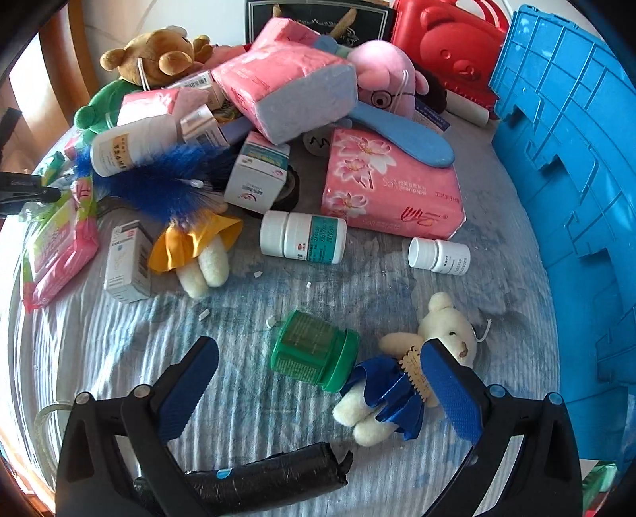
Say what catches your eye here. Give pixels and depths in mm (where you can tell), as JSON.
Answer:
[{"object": "blue crate", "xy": [572, 167]}, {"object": "black roll", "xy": [254, 481]}, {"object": "red case", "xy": [445, 48]}, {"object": "blue dress", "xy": [402, 378], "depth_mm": 124}, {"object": "green jar", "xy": [314, 352], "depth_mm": 125}]

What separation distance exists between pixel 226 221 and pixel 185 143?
79 mm

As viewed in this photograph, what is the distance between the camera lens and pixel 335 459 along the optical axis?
0.115 meters

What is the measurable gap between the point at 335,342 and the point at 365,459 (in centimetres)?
9.5

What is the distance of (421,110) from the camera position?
10.44 inches

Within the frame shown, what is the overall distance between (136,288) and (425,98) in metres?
0.428

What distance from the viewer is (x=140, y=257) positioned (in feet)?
0.516

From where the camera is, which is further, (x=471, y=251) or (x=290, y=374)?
(x=471, y=251)

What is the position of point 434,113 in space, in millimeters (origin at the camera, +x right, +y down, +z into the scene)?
(161, -215, 258)

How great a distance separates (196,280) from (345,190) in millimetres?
124

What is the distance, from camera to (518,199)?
26.6cm

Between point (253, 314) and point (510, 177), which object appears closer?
point (253, 314)

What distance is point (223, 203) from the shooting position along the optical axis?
0.549ft

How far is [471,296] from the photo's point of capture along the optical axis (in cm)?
19.0

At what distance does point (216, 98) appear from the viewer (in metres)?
0.225

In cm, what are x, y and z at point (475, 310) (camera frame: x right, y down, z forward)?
(14.1, 3.7, 18.4)

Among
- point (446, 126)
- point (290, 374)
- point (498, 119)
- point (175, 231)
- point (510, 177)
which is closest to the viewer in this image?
point (290, 374)

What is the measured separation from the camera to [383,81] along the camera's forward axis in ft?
0.605
